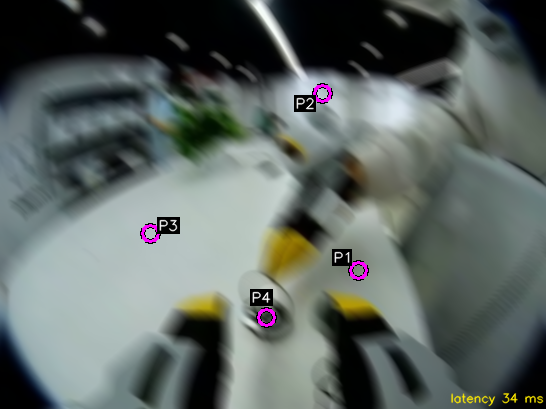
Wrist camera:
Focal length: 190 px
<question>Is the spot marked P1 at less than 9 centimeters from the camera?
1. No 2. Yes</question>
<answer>1</answer>
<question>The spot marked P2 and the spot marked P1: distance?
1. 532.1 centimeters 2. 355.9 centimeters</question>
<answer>1</answer>
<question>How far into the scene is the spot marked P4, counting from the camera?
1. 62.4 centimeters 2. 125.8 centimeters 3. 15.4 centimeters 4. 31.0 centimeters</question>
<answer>3</answer>
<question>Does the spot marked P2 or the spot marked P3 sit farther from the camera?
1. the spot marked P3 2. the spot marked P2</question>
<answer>2</answer>
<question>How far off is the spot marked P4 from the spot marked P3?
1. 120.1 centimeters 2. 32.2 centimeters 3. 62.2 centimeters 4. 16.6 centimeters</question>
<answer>2</answer>
